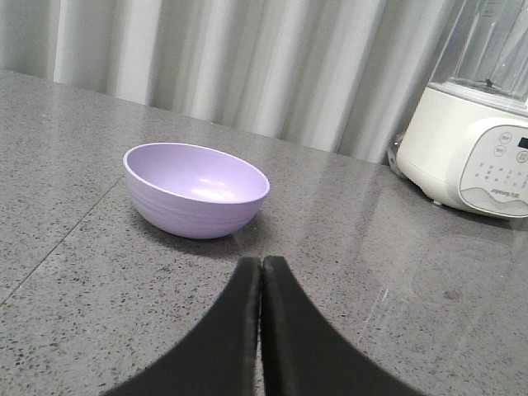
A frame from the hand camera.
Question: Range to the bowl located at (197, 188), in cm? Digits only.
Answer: 43.9

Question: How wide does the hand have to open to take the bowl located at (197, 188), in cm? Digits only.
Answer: 11.9

